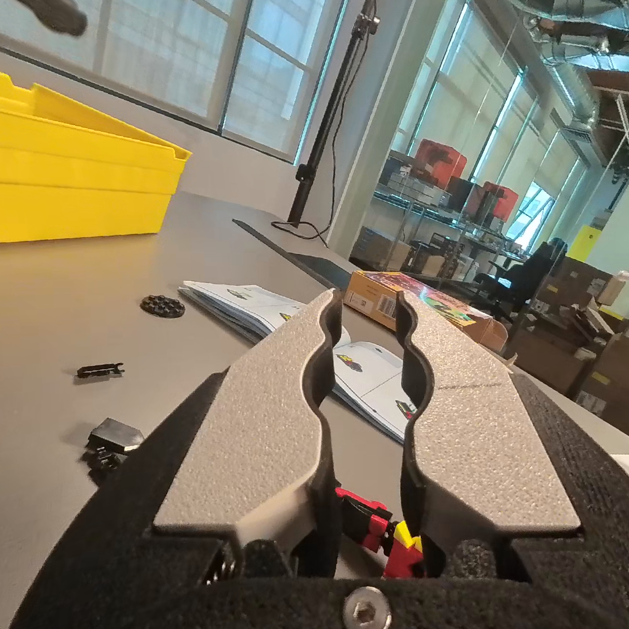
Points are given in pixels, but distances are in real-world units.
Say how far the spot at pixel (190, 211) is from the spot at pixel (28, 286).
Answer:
39.9 centimetres
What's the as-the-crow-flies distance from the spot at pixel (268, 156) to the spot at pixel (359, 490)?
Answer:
353.6 centimetres
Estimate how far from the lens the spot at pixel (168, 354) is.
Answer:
29.3 centimetres
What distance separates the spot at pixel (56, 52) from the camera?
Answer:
247.3 centimetres
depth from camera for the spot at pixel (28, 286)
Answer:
31.8 centimetres
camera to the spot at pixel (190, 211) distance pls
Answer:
69.1 centimetres
